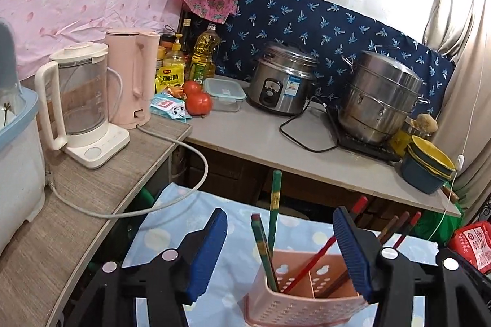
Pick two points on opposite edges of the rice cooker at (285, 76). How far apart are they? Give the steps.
Actual span: about 26.0 cm
Edges: (271, 113), (297, 49)
Span in pixels = sqrt((297 - 271)^2 + (113 - 49)^2) = 69 px
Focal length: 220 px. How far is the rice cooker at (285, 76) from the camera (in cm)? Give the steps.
Distance from the camera = focal length * actual span / span in pixels = 220 * 26.0 / 69 = 82.9 cm
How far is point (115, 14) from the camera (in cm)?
46.9
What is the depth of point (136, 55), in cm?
37.8
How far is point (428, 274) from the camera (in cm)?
6.3
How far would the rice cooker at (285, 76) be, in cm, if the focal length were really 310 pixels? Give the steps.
Distance from the camera = focal length * actual span / span in pixels = 310 * 26.0 / 69 = 116.8 cm
